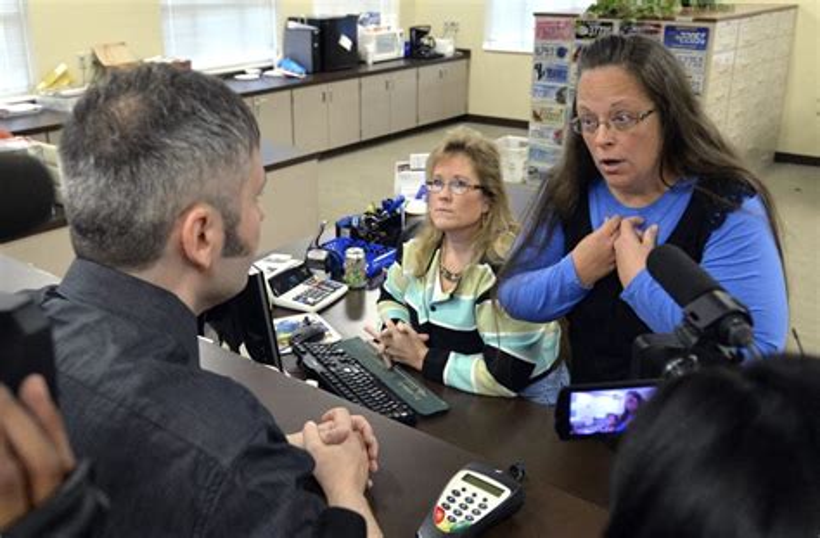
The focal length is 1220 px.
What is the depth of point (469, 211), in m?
3.397
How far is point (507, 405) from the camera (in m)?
3.067
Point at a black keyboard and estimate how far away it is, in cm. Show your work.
Position in the image: (350, 379)
Edges: (293, 343), (414, 421)
Size in pixels = √((414 − 293)² + (421 − 343)²) = 144 px
True size ≈ 36.9 cm
Depth = focal length × true size / size in pixels = 1220 × 36.9 / 144 = 312.6 cm
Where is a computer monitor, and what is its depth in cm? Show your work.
Position in the image: (246, 322)
Edges: (237, 294), (265, 364)
Size in pixels = √((265 − 237)² + (364 − 294)²) = 75 px
True size ≈ 17.9 cm
Depth = focal length × true size / size in pixels = 1220 × 17.9 / 75 = 291.2 cm
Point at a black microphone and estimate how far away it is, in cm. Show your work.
Position in the image: (701, 298)
Edges: (653, 249), (748, 345)
Size in pixels = √((748 − 653)² + (345 − 249)²) = 135 px
True size ≈ 21.3 cm
Depth = focal length × true size / size in pixels = 1220 × 21.3 / 135 = 192.5 cm
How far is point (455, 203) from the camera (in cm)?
338.9
